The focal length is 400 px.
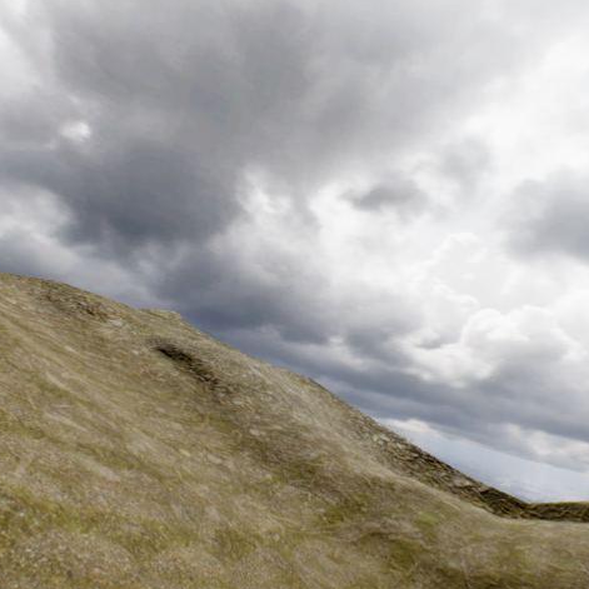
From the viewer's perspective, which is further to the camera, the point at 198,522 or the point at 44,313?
the point at 44,313

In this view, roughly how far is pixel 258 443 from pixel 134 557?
1395cm

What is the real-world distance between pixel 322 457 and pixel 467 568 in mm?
8471

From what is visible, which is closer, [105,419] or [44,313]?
[105,419]

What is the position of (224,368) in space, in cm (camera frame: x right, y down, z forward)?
(-573, 606, 3134)

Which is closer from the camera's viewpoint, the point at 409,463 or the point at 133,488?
the point at 133,488

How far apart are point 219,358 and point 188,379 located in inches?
238

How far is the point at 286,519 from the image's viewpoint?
602 inches

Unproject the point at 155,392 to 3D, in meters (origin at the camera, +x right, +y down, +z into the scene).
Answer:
(-8.65, 6.14, 23.74)

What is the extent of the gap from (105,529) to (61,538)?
152cm

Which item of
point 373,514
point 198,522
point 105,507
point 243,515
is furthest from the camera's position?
point 373,514

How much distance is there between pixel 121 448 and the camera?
12240mm

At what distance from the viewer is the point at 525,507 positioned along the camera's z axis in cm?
3676

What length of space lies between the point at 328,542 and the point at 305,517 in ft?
5.28

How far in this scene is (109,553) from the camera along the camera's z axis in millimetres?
7233

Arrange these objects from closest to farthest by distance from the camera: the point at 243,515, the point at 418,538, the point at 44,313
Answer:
the point at 243,515
the point at 418,538
the point at 44,313

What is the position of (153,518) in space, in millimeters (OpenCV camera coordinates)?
(-3641, 5772, 9672)

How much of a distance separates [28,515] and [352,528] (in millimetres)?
13242

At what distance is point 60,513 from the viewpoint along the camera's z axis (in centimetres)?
723

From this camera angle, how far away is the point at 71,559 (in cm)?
634

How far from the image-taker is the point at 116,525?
27.3 feet

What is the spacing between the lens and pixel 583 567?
14.6 metres

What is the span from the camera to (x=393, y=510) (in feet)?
58.8
